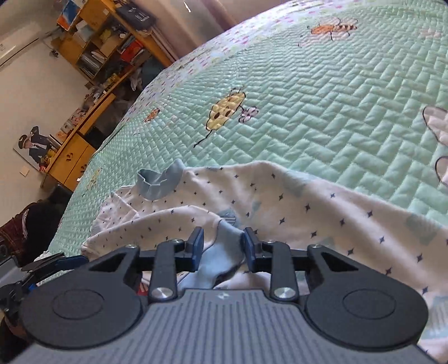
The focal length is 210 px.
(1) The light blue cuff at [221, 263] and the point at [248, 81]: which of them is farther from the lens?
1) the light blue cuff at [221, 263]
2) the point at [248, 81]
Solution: 2
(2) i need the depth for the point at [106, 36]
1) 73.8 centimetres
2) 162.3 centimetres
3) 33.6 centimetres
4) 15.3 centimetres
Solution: 2
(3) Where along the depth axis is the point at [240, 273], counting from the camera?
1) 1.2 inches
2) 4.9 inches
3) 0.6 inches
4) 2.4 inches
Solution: 2
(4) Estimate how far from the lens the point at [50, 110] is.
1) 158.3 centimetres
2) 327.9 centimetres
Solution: 1
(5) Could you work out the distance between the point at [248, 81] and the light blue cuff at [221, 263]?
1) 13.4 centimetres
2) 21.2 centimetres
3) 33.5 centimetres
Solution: 3
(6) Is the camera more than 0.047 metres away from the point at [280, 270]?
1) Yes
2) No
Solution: 1
